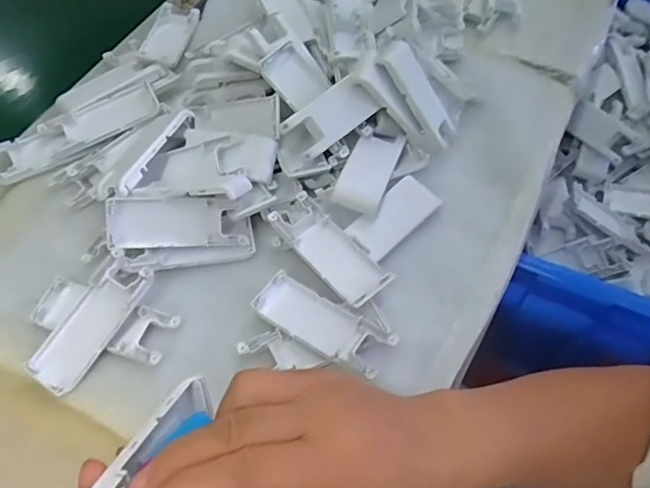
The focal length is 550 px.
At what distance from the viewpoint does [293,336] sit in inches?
15.91

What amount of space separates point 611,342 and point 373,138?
0.987 ft

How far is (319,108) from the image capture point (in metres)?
0.464

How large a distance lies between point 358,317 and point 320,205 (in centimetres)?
10.1

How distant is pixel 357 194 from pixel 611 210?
1.163 feet

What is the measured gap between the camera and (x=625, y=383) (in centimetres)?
33.8

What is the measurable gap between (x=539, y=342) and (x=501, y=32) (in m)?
0.348

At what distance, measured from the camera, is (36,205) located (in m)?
0.471

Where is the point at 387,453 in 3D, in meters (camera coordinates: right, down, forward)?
(0.027, 0.090, 0.237)

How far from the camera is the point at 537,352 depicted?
2.087ft

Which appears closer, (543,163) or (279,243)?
(279,243)

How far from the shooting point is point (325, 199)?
1.489 feet

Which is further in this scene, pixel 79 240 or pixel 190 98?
pixel 190 98

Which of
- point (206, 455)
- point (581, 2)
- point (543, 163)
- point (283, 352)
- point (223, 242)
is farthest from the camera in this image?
point (581, 2)

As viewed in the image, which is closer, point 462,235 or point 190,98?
point 462,235

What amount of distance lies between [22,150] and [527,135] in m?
0.468

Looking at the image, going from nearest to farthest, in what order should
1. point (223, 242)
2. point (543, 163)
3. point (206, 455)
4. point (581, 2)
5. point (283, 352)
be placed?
point (206, 455) → point (283, 352) → point (223, 242) → point (543, 163) → point (581, 2)

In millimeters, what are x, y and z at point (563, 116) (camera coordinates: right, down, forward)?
(235, -125, 545)

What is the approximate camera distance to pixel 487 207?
481 millimetres

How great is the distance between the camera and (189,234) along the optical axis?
1.437 feet

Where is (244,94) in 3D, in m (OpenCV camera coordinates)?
(-0.075, -0.140, 0.519)

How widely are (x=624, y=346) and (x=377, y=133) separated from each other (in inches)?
12.08

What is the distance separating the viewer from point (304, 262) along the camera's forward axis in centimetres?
43.5
